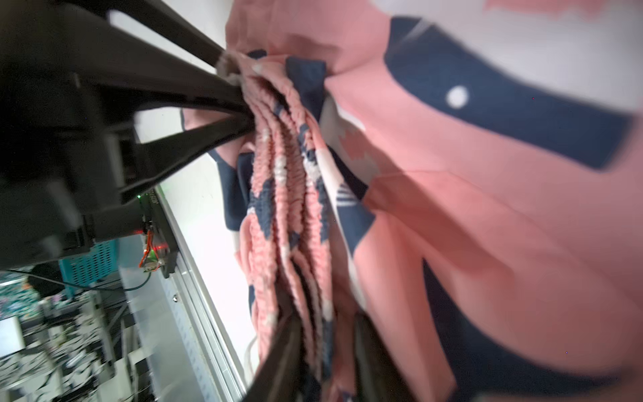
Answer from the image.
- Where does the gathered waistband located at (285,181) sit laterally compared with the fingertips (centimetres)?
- 1.5 centimetres left, more or less.
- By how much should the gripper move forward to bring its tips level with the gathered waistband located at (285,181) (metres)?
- 0.020 metres more.
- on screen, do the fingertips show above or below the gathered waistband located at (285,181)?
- The fingertips appear below the gathered waistband located at (285,181) in the photo.
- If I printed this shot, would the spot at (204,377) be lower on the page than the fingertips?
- Yes.
